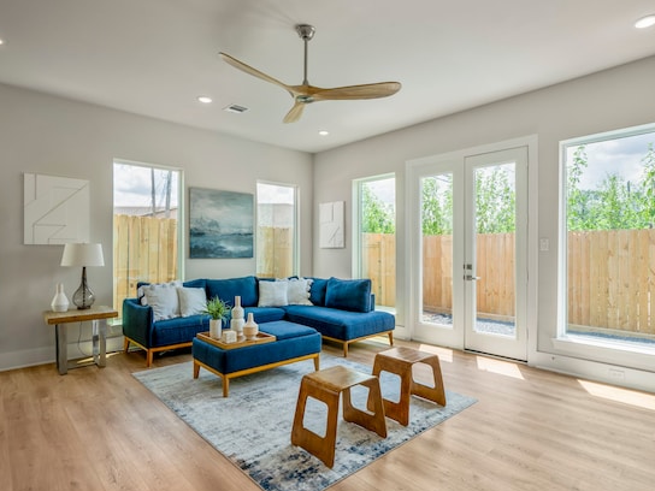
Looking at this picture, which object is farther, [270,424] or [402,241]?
[402,241]

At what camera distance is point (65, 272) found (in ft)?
14.5

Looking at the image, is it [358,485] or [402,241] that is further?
[402,241]

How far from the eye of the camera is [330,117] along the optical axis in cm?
489

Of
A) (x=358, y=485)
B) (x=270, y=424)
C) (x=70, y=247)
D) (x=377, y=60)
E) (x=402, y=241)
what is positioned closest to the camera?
(x=358, y=485)

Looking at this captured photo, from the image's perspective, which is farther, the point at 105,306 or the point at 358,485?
the point at 105,306

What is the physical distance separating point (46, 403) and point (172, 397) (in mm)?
979

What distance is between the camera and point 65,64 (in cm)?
356

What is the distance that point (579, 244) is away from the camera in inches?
152

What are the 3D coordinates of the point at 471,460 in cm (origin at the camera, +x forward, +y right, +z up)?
(229, 86, -128)

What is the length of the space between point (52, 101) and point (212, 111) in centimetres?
167

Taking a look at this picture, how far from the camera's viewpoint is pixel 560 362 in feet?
12.6

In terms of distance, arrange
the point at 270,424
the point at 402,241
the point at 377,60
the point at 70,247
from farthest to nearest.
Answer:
the point at 402,241
the point at 70,247
the point at 377,60
the point at 270,424

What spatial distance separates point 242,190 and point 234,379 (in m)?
3.06

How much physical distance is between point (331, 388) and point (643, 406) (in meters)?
2.62

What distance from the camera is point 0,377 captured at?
12.6ft

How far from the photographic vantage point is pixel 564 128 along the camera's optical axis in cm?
384

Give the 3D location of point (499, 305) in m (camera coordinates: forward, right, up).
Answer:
(4.39, 1.96, -0.68)

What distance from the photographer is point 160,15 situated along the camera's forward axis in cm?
279

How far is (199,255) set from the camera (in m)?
5.42

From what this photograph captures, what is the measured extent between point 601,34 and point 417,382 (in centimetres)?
322

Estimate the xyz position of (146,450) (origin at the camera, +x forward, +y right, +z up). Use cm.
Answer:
(244, -112, -127)

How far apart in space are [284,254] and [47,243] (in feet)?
10.6
